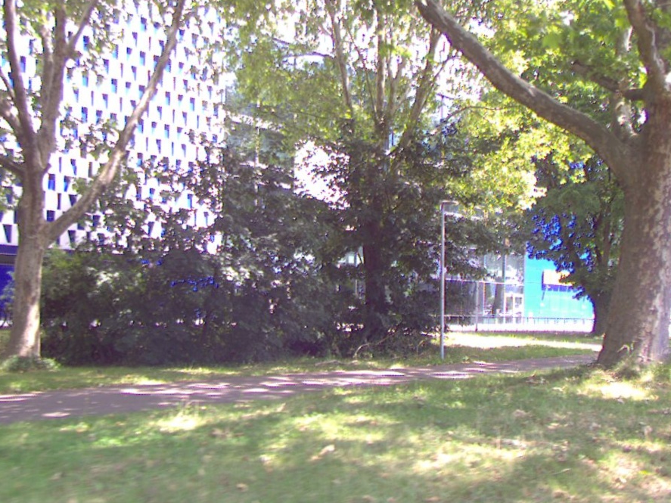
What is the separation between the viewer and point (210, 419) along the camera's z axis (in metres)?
7.88

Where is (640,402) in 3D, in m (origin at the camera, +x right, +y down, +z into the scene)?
(3.74, 1.80, 9.54)

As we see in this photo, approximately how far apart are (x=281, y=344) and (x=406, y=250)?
19.9 ft

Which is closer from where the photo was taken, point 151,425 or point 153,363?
point 151,425

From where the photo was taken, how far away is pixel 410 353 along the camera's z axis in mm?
22384

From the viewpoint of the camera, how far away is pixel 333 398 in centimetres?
1063

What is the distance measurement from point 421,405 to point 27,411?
217 inches

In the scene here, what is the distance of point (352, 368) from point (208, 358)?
16.0 feet

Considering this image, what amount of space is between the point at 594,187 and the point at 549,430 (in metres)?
32.5

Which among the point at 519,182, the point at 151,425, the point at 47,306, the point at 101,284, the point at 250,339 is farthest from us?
the point at 519,182

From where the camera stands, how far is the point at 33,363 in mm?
18097

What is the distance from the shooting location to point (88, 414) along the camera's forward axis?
894cm

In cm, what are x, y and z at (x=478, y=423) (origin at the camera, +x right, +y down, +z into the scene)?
(142, 165, 755)

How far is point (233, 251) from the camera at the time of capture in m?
21.0

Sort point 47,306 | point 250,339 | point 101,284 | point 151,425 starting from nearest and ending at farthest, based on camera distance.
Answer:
point 151,425, point 101,284, point 250,339, point 47,306

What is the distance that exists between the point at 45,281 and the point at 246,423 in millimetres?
14441

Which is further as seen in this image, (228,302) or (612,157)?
(228,302)

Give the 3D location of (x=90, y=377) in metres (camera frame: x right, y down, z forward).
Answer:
(-5.23, 2.58, 15.50)

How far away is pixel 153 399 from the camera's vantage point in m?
11.6

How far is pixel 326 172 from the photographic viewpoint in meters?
26.0

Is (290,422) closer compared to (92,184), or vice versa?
(290,422)

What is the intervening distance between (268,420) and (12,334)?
12712 millimetres

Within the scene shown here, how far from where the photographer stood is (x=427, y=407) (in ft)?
29.4
